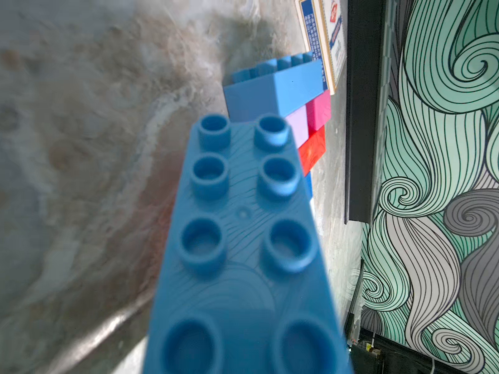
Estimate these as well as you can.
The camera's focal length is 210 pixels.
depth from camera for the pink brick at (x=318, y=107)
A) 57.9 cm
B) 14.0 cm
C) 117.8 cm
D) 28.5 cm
B
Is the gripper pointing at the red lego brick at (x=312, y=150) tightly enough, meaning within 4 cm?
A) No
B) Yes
A
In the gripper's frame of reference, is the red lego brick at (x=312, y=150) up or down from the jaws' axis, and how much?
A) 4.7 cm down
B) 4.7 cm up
B
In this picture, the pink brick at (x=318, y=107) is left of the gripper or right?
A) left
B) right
B
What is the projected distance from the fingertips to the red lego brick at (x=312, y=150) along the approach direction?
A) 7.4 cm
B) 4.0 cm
A
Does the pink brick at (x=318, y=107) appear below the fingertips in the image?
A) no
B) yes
A
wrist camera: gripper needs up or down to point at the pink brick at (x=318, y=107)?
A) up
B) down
A
